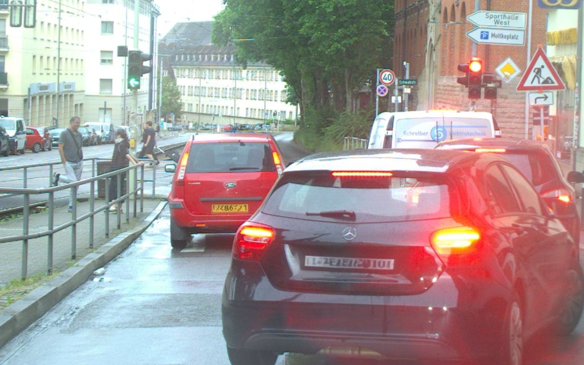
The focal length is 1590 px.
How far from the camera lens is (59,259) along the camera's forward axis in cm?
1831

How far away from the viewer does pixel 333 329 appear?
9189 millimetres

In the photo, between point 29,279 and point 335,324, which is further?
point 29,279

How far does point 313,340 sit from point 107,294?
5591 millimetres

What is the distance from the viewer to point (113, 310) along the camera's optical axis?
13833 millimetres

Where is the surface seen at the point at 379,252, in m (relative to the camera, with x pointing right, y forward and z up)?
(0.50, 9.07, -0.40)

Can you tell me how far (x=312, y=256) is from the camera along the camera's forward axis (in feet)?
29.3

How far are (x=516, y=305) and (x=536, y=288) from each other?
0.50 ft

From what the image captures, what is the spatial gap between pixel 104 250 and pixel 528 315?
11055 millimetres

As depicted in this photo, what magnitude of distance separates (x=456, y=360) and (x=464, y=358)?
0.05 m

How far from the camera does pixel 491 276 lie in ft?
29.5

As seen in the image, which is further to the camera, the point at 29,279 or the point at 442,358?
the point at 29,279

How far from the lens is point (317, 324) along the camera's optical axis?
364 inches

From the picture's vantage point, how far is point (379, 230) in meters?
9.09

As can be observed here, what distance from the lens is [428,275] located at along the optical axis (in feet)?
29.7

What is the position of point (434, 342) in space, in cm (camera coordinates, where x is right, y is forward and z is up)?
(80, 897, -90)

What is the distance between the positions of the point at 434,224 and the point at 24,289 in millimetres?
5969

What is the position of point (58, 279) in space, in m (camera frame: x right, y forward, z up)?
(-2.25, 15.22, -0.92)

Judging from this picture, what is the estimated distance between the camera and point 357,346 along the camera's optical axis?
9034 mm

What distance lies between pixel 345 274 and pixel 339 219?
314mm
